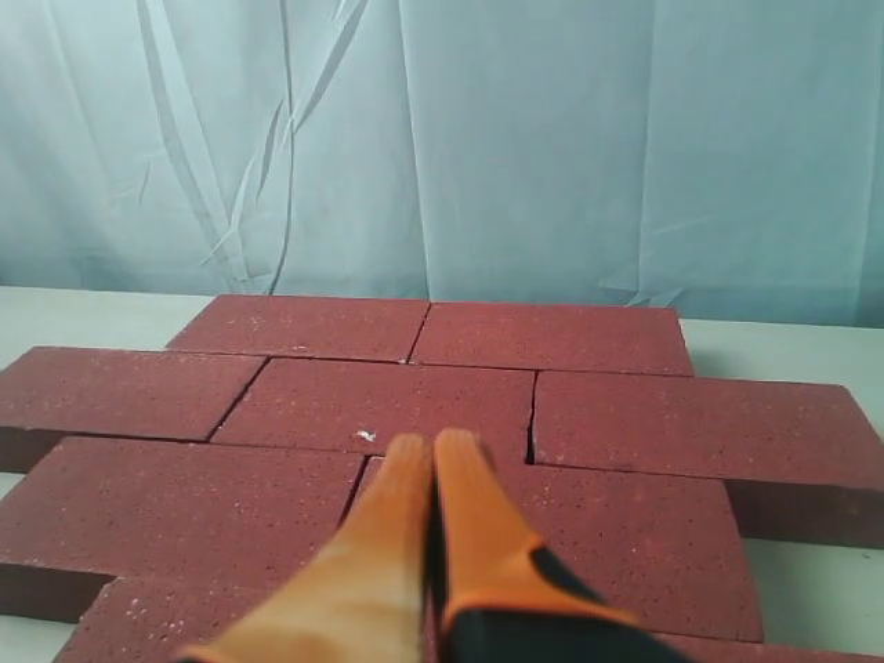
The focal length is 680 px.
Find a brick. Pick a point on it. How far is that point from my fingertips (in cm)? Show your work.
Where the fingertips would meet: pixel (436, 483), depth: about 12.0 cm
Brick: pixel (609, 339), depth: about 60.6 cm
Ahead = object depth - fingertip depth = 60.6 - 12.0 = 48.6 cm
Right of the fingertips: about 15.2 cm
Down from the fingertips: about 0.1 cm
Straight-line distance = sqrt(ahead^2 + right^2 + down^2) = sqrt(48.6^2 + 15.2^2 + 0.1^2) = 50.9 cm
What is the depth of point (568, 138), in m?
0.720
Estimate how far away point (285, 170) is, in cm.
80.6
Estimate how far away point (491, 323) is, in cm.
64.5
